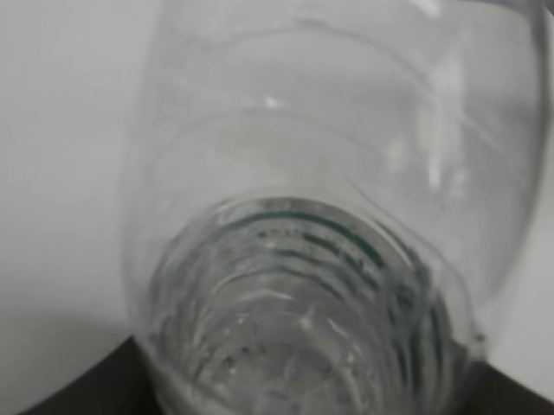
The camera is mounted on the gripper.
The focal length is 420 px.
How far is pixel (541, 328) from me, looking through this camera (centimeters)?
17.0
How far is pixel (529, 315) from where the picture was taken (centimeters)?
17.3
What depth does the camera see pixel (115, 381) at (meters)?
0.075
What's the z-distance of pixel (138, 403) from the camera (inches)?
2.7
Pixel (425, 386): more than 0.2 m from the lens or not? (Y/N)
N
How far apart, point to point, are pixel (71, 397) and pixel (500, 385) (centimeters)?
7.2
